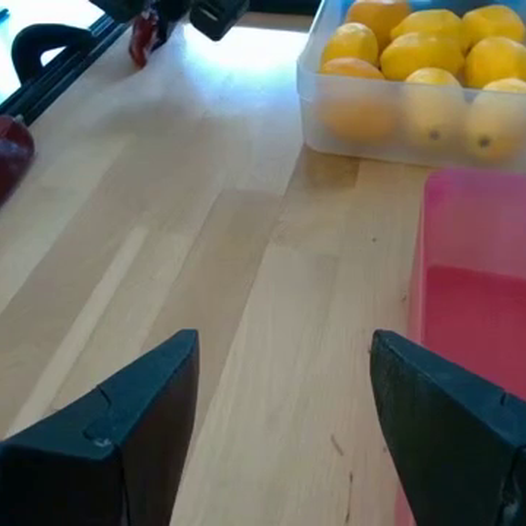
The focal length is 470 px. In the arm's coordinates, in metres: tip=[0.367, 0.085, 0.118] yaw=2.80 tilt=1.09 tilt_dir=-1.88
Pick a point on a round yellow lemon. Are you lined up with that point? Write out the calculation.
Round yellow lemon: at (500, 59)
Going straight down, the gripper lands at: (288, 512)
Offset right in the image ≈ 0.187 m
Offset up in the image ≈ 0.315 m
Image right, in the arm's axes = (cos(yaw), sin(yaw)) = (cos(2.80), sin(2.80)) = (-0.942, 0.335)
Image up, in the arm's axes = (-sin(yaw), cos(yaw)) = (-0.335, -0.942)
Move = offset right · image right + offset up · image up = 0.187 · (-0.942, 0.335) + 0.315 · (-0.335, -0.942) = (-0.282, -0.234) m
New position = tip + move = (0.367, 0.085) + (-0.282, -0.234) = (0.085, -0.149) m
Length of the move = √((-0.282)² + (-0.234)²) = 0.366 m
Lined up (within 0.02 m)? 0.366 ≥ 0.02, so no
